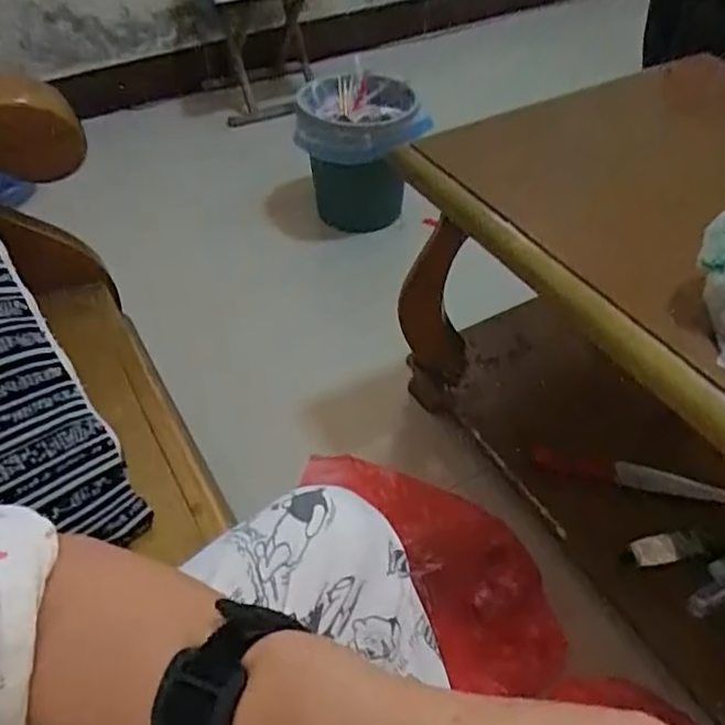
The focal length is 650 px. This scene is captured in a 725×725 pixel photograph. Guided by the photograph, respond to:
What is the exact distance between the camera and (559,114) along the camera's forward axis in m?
0.907

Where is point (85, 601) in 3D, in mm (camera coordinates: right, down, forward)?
(-119, 102, 277)

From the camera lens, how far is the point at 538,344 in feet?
3.341

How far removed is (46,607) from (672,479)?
870mm

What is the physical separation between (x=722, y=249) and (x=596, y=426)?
485mm

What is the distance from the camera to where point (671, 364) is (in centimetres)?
55.6

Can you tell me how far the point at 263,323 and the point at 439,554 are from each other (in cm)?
82.3

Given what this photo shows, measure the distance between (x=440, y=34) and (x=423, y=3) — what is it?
145 millimetres

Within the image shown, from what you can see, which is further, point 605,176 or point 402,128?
point 402,128

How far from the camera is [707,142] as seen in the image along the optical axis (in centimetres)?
97.7

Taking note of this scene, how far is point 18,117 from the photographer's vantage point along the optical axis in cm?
68.7

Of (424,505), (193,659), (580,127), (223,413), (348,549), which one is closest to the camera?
(193,659)

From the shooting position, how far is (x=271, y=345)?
1432mm

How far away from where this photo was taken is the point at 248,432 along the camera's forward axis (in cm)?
157.4

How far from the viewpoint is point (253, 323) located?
4.633ft

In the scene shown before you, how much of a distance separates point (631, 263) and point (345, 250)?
1.701 ft

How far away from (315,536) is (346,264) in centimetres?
82.4

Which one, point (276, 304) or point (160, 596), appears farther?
point (276, 304)

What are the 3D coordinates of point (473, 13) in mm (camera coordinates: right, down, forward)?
(345, -1086, 2016)

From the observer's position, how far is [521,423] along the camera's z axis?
1.021 m

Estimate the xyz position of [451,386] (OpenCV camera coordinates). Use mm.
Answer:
(144, 39, 1053)

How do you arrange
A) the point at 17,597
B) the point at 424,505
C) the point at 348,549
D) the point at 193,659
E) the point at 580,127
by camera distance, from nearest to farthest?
1. the point at 193,659
2. the point at 17,597
3. the point at 348,549
4. the point at 424,505
5. the point at 580,127

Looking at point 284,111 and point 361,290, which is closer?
point 361,290
